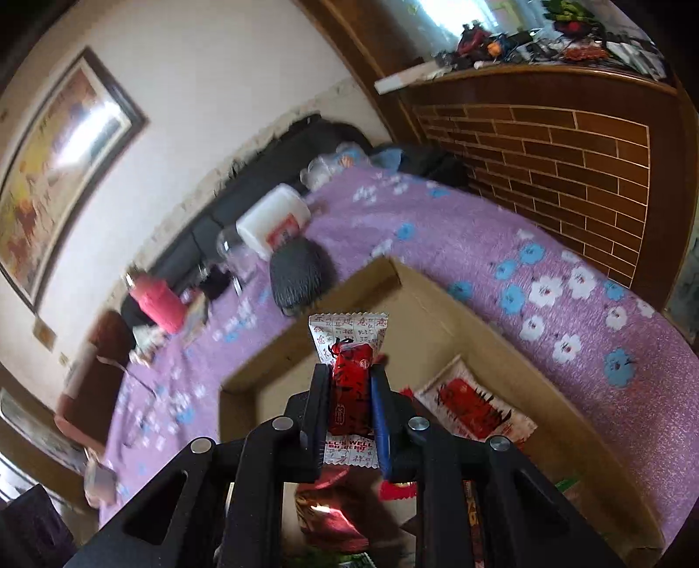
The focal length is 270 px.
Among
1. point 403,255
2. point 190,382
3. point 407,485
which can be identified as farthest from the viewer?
point 190,382

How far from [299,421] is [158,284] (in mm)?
568

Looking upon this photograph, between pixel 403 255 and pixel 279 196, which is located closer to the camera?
pixel 403 255

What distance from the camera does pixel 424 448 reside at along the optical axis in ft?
0.218

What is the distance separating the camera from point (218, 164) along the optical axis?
131.3 cm

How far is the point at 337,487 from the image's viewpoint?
0.419ft

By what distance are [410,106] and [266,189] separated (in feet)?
2.733

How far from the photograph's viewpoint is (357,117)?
4.559 ft

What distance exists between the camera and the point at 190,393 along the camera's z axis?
1.054ft

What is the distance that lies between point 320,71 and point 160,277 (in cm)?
158.4

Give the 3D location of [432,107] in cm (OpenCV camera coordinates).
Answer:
(33.8, -75.2, 79.6)

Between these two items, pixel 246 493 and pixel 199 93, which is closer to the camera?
pixel 246 493

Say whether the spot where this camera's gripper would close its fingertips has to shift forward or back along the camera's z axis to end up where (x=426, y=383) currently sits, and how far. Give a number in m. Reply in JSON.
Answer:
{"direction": "forward", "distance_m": 0.042}

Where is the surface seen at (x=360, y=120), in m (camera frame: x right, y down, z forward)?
(0.096, -1.136, 1.405)

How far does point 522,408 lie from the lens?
4.86 inches

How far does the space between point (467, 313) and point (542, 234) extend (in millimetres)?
115

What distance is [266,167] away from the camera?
1.256 meters

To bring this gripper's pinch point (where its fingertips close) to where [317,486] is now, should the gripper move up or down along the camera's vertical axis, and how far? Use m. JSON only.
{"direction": "down", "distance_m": 0.072}

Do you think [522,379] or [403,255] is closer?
[522,379]

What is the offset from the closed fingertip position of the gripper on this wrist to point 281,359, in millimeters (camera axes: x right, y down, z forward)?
(-61, 17, 113)

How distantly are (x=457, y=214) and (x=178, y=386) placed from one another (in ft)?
1.482

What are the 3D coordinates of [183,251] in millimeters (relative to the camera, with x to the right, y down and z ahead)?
(-912, -288, 1299)

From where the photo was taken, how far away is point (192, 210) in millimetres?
1380

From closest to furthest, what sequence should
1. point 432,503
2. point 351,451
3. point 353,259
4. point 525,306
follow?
point 432,503
point 351,451
point 525,306
point 353,259

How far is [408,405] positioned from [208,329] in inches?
16.73

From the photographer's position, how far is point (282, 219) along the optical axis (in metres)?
0.406

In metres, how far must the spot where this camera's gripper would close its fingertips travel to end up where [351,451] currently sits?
0.039
